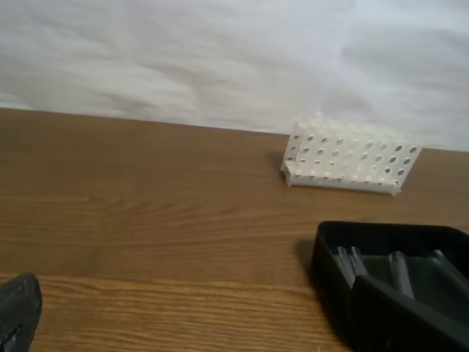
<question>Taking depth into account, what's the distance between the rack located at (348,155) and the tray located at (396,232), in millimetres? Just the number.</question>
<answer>149</answer>
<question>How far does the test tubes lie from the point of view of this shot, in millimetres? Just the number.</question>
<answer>338</answer>
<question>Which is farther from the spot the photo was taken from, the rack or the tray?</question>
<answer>rack</answer>
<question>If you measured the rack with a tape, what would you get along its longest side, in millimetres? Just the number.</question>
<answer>191</answer>
